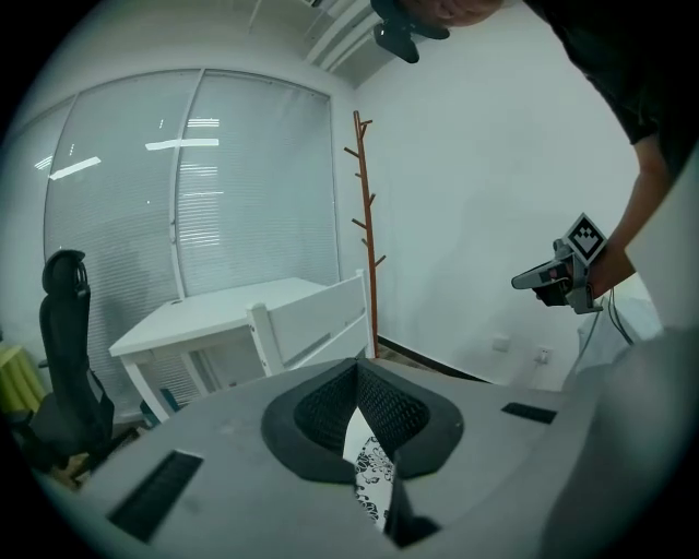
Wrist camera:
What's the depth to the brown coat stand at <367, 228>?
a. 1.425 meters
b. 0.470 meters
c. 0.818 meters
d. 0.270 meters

c

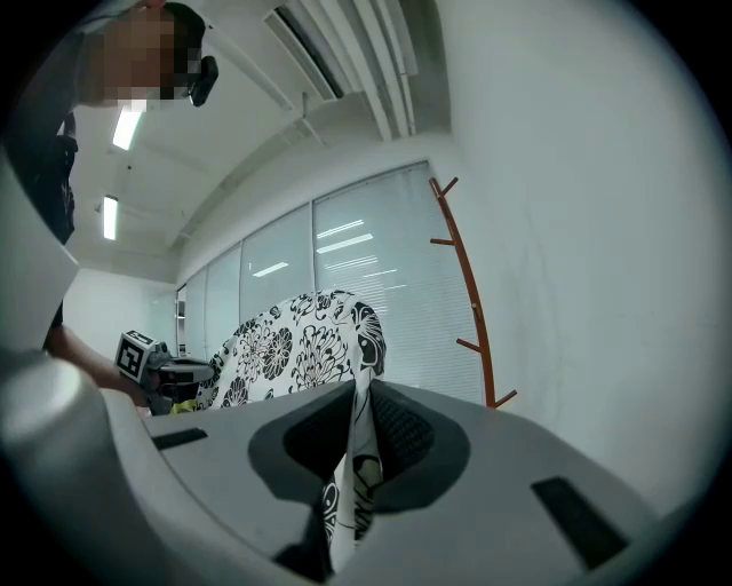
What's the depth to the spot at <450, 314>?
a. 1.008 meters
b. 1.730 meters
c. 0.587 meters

a

